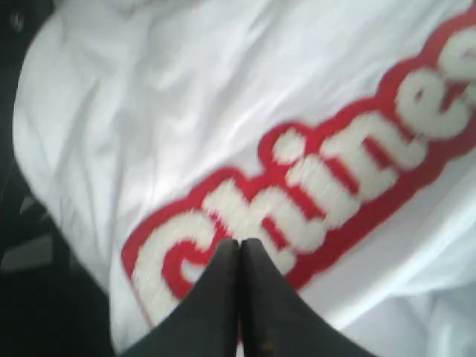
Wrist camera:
**Tell me the horizontal and vertical moves to align the end effector with the white T-shirt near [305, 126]. (in meters) Return JSON. Count right and up as positive.**
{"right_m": 0.043, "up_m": 0.017}

**Looking down the gripper's axis, how far ahead of the tips is the white T-shirt? (in meters) Return JSON.**
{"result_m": 0.122}

